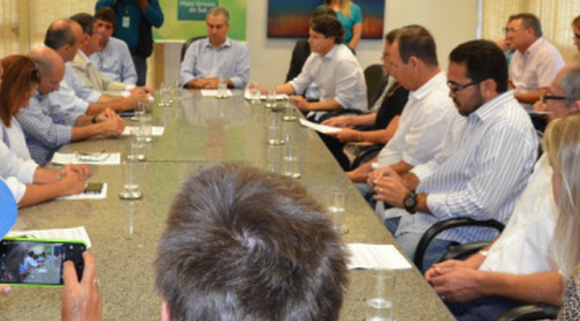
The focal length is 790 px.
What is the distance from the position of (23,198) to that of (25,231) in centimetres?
25

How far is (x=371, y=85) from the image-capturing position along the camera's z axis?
658 cm

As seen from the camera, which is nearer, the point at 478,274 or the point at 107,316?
the point at 107,316

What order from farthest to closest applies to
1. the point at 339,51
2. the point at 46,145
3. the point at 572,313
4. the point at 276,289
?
the point at 339,51 → the point at 46,145 → the point at 572,313 → the point at 276,289

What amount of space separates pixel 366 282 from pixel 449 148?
5.81 ft

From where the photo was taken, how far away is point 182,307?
3.26 feet

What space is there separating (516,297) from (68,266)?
1.54 m

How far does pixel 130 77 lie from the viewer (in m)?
6.33

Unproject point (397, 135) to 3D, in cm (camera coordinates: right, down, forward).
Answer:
(55, -13, 415)

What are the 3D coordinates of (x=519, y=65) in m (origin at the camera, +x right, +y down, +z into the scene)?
(1.86, -0.78, 6.64)

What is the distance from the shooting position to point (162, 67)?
28.1 feet

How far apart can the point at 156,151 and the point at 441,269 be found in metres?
1.67

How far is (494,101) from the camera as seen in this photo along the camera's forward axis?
3198 millimetres

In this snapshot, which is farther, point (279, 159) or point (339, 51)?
point (339, 51)

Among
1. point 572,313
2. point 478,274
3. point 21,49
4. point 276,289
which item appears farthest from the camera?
point 21,49

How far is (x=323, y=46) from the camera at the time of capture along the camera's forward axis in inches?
231

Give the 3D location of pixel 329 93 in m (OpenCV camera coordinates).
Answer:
(0.30, -0.51, 6.00)

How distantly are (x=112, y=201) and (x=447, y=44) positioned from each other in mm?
6569

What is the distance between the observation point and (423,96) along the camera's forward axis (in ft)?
13.2

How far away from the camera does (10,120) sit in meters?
3.45

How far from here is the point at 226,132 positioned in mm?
4317

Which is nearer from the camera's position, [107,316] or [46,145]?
[107,316]

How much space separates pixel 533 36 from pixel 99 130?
391cm
